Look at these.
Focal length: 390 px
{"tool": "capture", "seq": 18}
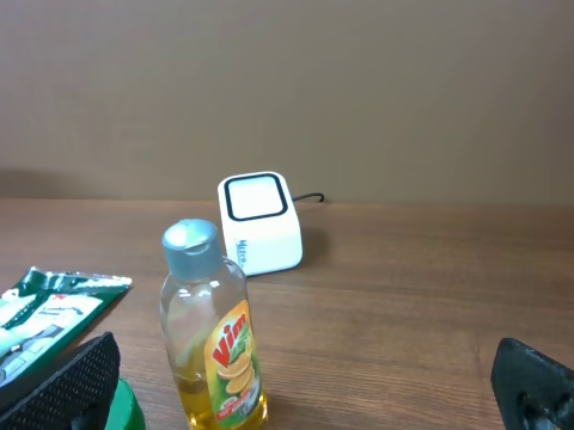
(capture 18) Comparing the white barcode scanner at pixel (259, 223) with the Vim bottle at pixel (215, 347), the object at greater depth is the white barcode scanner.
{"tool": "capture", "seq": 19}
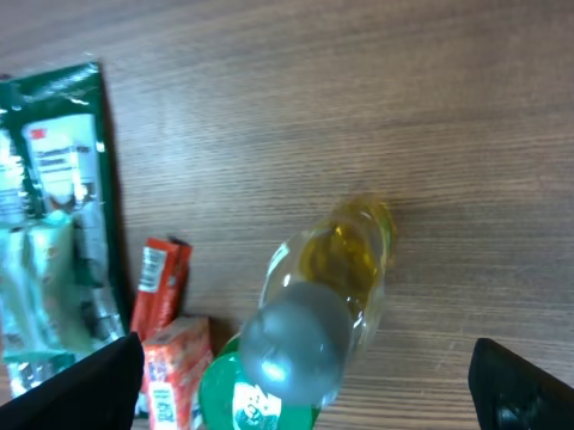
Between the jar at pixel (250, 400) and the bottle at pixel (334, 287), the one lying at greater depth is the jar.
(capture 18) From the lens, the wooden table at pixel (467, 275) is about 42.4 cm away.
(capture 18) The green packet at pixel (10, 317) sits 41.2 cm from the camera.
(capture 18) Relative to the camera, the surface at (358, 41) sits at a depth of 52.7 cm.
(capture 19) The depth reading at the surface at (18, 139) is 31.8 cm.
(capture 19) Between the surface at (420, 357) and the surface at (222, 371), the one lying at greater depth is the surface at (420, 357).
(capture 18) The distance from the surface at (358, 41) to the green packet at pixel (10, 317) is 52.9 cm.
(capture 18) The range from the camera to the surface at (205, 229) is 22.3 cm.
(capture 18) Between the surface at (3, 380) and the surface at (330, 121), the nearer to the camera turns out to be the surface at (3, 380).
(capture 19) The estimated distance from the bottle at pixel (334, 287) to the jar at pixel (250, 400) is 10.9 cm.
